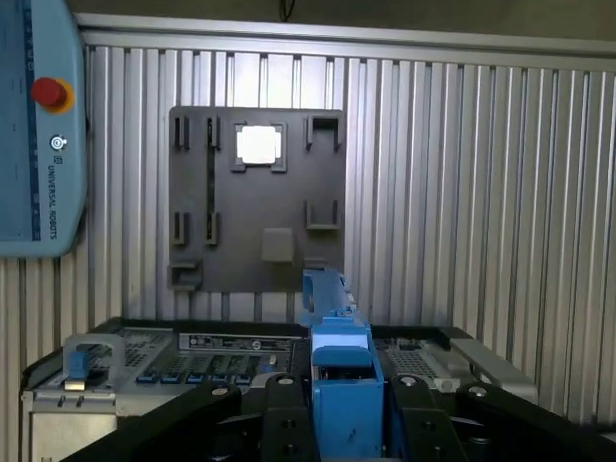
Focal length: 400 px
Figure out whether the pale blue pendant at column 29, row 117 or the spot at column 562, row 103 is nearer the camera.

The pale blue pendant at column 29, row 117 is closer to the camera.

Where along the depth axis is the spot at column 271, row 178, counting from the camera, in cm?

It's about 46.2 centimeters away.

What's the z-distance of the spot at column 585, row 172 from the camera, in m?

Roughly 0.490 meters.

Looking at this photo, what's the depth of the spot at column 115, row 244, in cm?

It's about 46.1 centimeters away.

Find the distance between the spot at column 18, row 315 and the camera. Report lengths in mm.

The camera is 468 millimeters from the spot at column 18, row 315.

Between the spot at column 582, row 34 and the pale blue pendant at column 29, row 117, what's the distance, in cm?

163.7 centimeters

